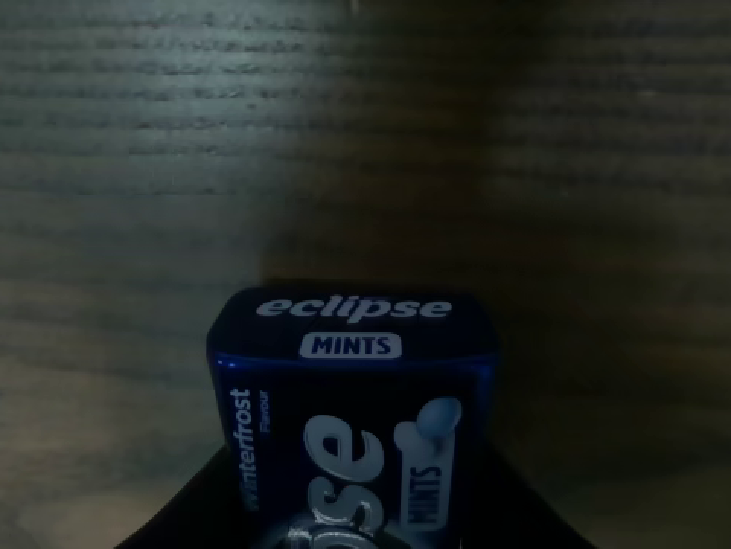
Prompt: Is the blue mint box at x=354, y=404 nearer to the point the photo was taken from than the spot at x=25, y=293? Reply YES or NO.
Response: YES

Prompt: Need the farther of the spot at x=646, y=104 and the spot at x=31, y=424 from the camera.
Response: the spot at x=31, y=424

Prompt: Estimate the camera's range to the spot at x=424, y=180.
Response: around 76 mm

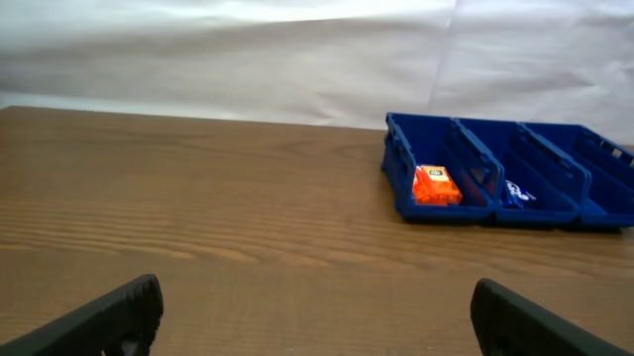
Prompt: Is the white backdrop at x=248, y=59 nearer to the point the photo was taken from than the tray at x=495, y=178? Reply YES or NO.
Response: NO

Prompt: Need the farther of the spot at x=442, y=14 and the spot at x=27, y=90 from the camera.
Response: the spot at x=27, y=90

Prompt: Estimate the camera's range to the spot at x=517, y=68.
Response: around 533 mm

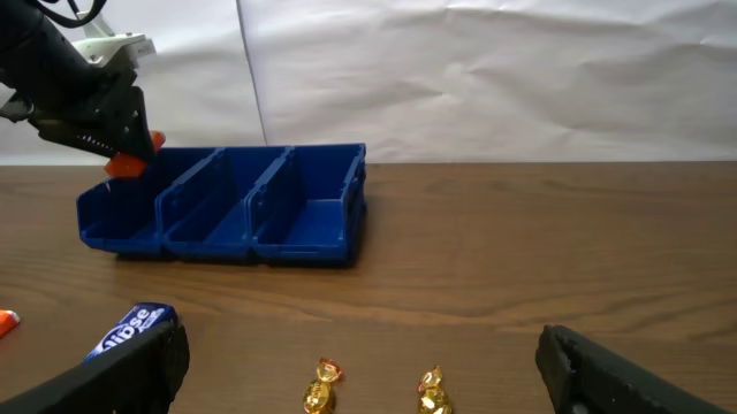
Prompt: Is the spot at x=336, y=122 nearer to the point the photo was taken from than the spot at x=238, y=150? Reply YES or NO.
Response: NO

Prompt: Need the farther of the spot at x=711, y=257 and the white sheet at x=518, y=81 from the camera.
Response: the white sheet at x=518, y=81

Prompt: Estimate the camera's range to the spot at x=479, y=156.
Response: around 588 mm

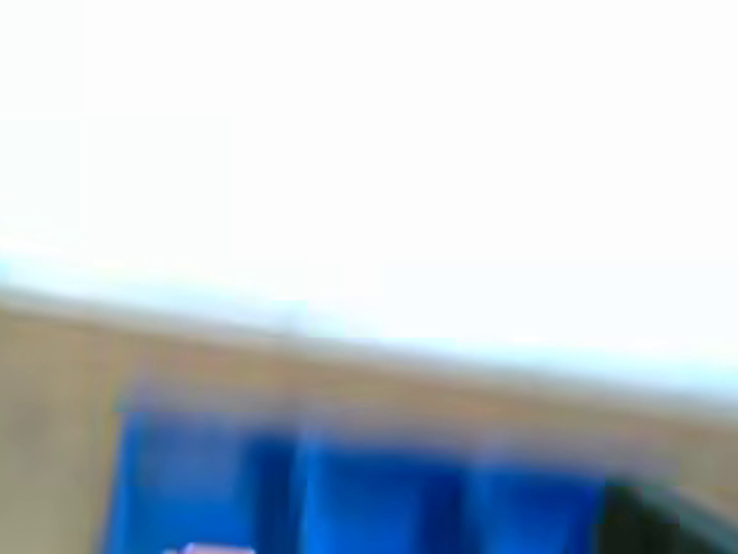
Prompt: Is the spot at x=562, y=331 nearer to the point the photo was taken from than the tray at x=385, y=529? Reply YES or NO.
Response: NO

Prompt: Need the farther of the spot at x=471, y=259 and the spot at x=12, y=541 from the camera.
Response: the spot at x=471, y=259

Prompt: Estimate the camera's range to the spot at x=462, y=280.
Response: around 543 mm

